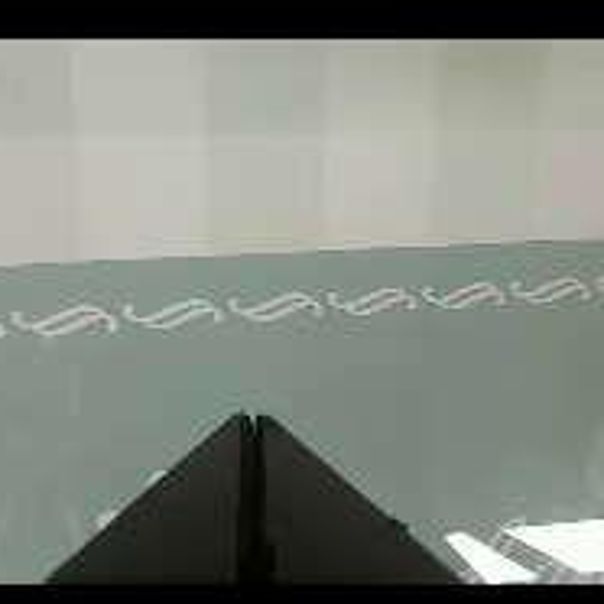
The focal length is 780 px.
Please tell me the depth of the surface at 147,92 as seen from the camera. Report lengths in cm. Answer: Somewhere near 24 cm.
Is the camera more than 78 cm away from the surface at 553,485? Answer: nope
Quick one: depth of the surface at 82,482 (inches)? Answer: Estimated at 10 in.
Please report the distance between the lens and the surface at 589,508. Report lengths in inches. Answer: The camera is 13 in from the surface at 589,508.
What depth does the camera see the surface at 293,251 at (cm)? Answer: Looks like 26 cm.
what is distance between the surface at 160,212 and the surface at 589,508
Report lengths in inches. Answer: Best guess: 8 in.
